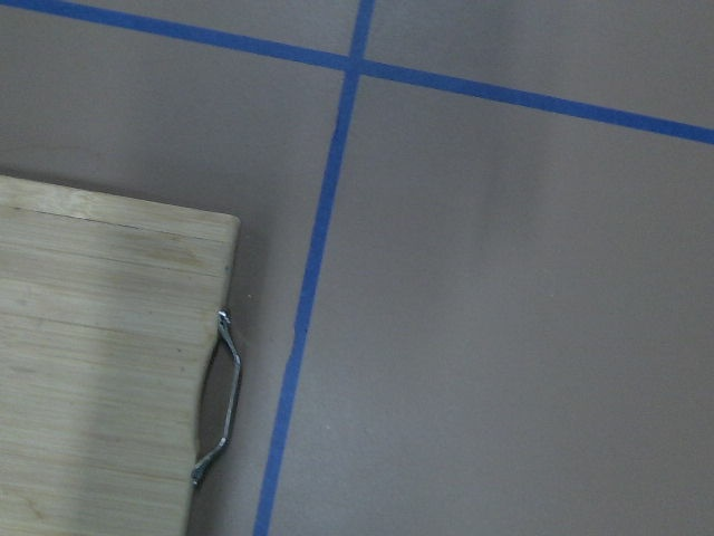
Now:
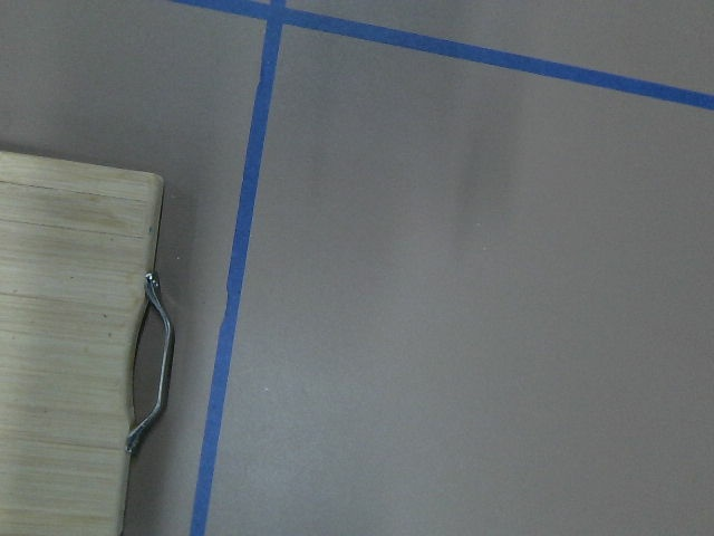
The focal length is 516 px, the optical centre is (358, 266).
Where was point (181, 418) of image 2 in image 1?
[244, 452]
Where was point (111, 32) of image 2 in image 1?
[197, 81]
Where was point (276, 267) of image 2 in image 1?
[342, 308]
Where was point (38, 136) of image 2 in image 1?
[125, 177]
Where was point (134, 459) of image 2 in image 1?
[198, 491]
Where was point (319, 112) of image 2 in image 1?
[390, 159]
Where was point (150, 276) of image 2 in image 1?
[223, 313]
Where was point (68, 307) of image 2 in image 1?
[146, 341]
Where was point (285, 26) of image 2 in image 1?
[361, 76]
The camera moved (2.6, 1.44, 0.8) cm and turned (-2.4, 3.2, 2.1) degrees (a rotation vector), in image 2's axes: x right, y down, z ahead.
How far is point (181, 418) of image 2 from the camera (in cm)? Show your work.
Match in image 1: (244, 452)
Lens distortion: small
With the camera's turn undone = (244, 452) rotated by (2.4, -3.2, -2.1) degrees = (222, 435)
Disparity in x = 222 − 181 = 41 px
Pixels from centre = 222 − 358 = -136 px
Depth = (focal length × move right − pixels from centre × move ahead) ÷ disparity = (516 × 2.6 − (-136) × 0.8) ÷ 41 = (1341.6 − (-108.8)) ÷ 41 = 1450.4 ÷ 41 = 35.4 cm
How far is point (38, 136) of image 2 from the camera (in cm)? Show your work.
Match in image 1: (125, 177)
Lens distortion: small
With the camera's turn undone = (125, 177) rotated by (2.4, -3.2, -2.1) degrees = (84, 161)
Disparity in x = 84 − 38 = 46 px
Pixels from centre = 84 − 358 = -274 px
Depth = (focal length × move right − pixels from centre × move ahead) ÷ disparity = (516 × 2.6 − (-274) × 0.8) ÷ 46 = (1341.6 − (-219.2)) ÷ 46 = 1560.8 ÷ 46 = 33.9 cm
